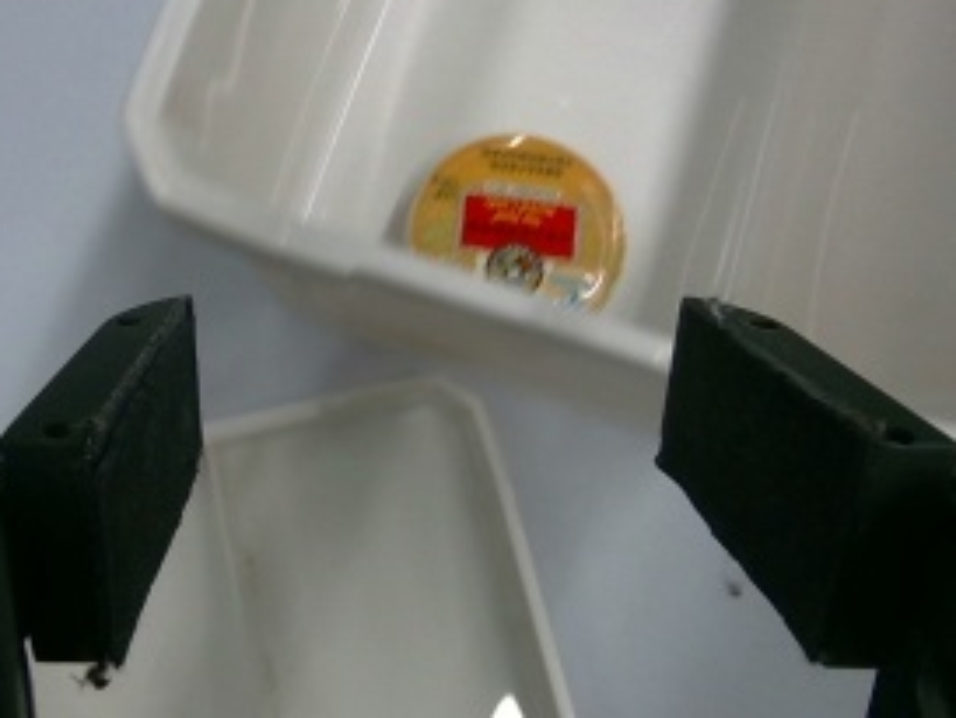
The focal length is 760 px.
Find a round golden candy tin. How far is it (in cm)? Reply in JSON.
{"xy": [513, 215], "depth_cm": 24.5}
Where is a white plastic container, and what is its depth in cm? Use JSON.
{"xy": [803, 47], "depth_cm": 29.1}
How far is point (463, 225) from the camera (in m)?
0.245
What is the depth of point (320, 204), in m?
0.279
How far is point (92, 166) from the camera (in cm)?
28.3
